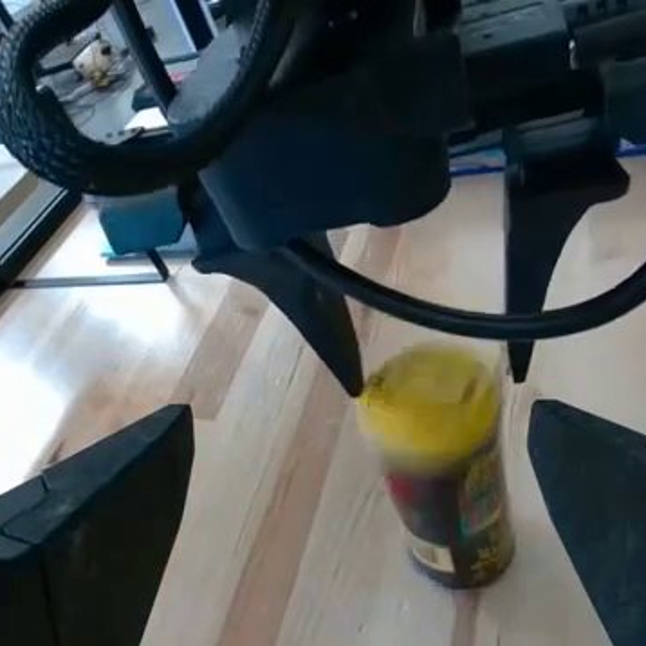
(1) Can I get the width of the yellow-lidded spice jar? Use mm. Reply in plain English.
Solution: Measured across, the yellow-lidded spice jar comes to 43 mm.
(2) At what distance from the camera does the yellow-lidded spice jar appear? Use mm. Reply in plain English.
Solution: In this image, the depth of the yellow-lidded spice jar is roughly 190 mm.
